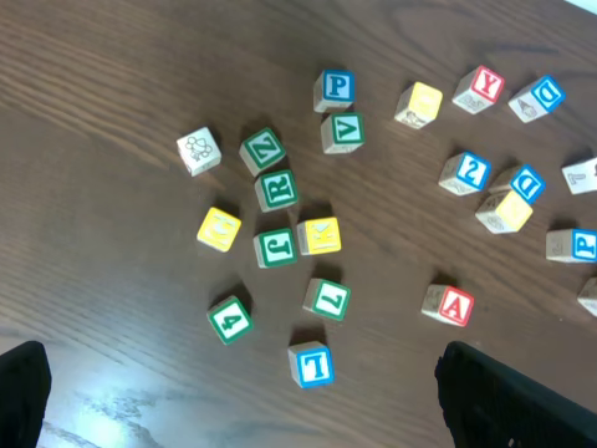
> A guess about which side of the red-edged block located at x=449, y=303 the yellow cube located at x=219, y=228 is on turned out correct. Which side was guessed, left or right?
left
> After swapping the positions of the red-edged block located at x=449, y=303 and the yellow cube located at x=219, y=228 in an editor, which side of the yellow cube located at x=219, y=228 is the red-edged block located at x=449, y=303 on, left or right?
left
